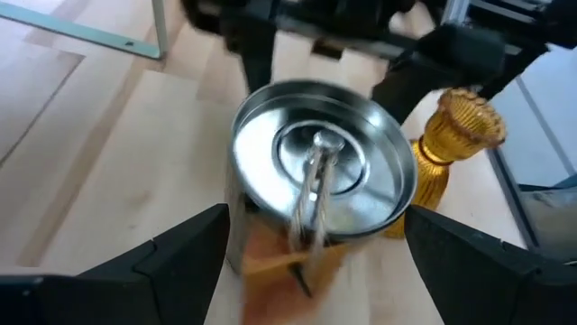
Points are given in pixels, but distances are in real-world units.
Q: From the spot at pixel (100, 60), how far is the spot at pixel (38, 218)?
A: ~132 mm
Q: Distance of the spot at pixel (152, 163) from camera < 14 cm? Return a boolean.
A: false
